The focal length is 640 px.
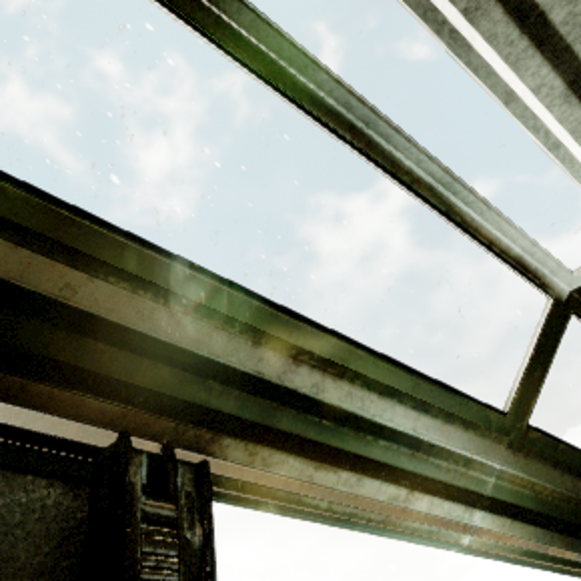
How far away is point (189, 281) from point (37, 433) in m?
0.58

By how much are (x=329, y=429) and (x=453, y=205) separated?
0.98m

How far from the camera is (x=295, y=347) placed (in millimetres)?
2158

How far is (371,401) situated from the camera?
2427mm

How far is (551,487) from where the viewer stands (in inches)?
131

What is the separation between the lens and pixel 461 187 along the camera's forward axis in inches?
95.2

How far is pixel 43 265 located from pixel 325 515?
1.44 m

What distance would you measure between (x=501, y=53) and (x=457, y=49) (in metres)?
0.15

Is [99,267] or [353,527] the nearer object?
[99,267]

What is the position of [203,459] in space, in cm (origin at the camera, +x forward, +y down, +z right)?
(189, 50, -26)

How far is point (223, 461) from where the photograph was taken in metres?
2.08

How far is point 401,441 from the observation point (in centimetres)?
257

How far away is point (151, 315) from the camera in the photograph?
182 cm

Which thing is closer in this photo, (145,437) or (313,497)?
(145,437)

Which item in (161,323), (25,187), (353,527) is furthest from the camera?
(353,527)

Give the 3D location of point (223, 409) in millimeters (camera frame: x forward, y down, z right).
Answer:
(2037, 375, -215)

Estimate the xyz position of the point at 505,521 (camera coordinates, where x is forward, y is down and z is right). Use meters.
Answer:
(3.14, 1.12, 1.04)

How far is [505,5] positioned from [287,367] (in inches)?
50.8

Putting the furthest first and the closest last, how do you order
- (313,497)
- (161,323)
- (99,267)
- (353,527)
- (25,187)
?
(353,527) → (313,497) → (161,323) → (99,267) → (25,187)

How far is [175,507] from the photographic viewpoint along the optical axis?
5.78ft

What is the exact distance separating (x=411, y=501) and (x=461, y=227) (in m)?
1.15

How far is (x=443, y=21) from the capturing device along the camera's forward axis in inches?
73.4

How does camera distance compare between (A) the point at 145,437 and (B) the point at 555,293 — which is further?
(B) the point at 555,293
